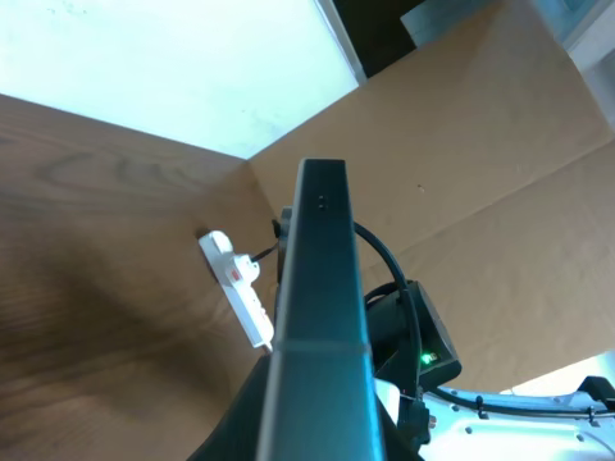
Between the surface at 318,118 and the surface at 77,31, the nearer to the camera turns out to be the surface at 77,31.
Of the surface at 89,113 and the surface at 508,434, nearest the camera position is the surface at 508,434.
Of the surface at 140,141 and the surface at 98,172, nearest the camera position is the surface at 98,172.
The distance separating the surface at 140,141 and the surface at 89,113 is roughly 10.8 cm.
